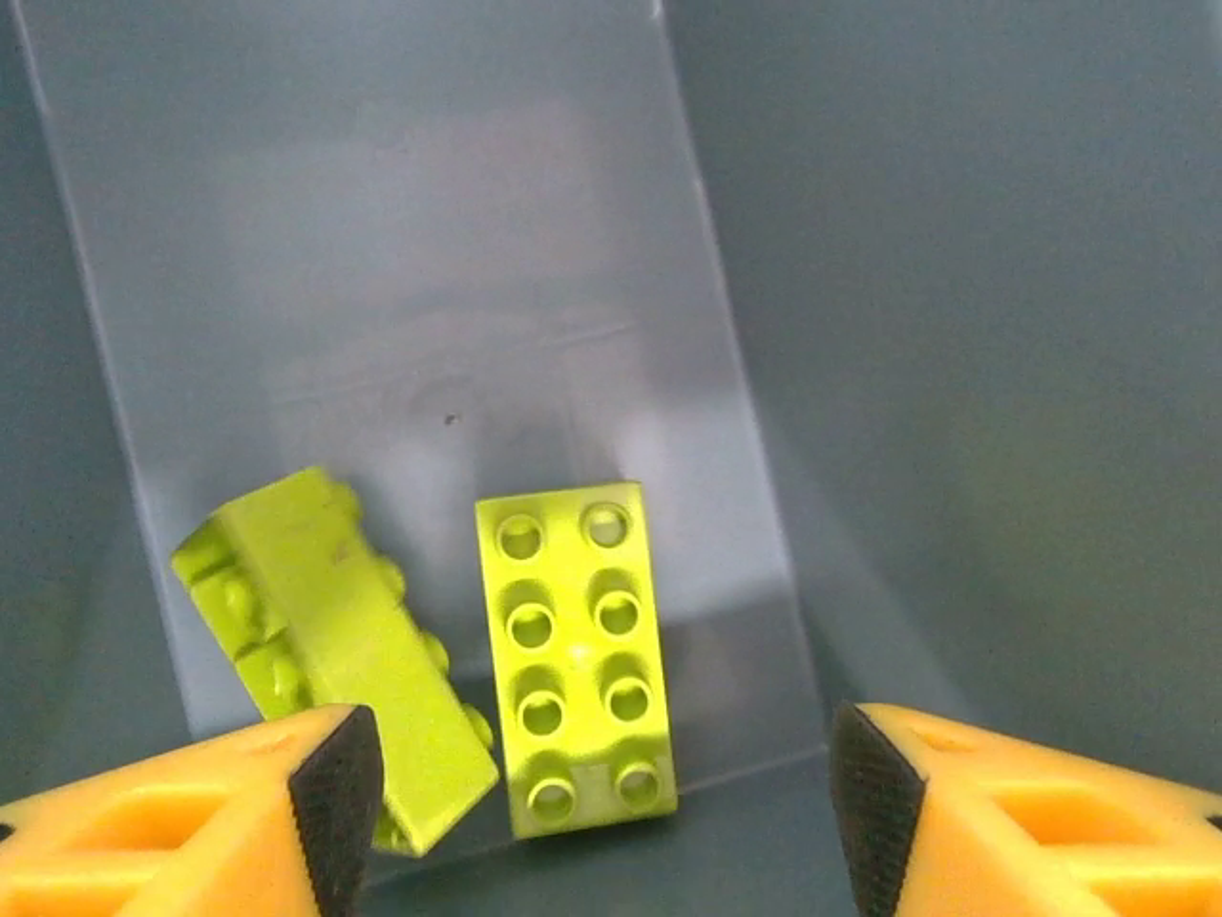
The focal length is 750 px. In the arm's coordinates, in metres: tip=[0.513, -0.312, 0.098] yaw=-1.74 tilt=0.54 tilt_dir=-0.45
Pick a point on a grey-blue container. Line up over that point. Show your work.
Grey-blue container: pixel (440, 287)
Spot straight below the gripper: (565, 669)
Error right in the image ≈ -0.023 m
Error up in the image ≈ 0.075 m
Image right, in the arm's axes = (cos(yaw), sin(yaw)) = (cos(-1.74), sin(-1.74)) = (-0.168, -0.986)
Image up, in the arm's axes = (-sin(yaw), cos(yaw)) = (0.986, -0.168)
Move = error right · image right + error up · image up = -0.023 · (-0.168, -0.986) + 0.075 · (0.986, -0.168) = (0.078, 0.010) m
Goal = tip + move = (0.513, -0.312) + (0.078, 0.010) = (0.591, -0.302) m
Distance to move = √(0.078² + 0.010²) = 0.079 m
Lined up before moving (within 0.02 m)? 0.079 ≥ 0.02, so no
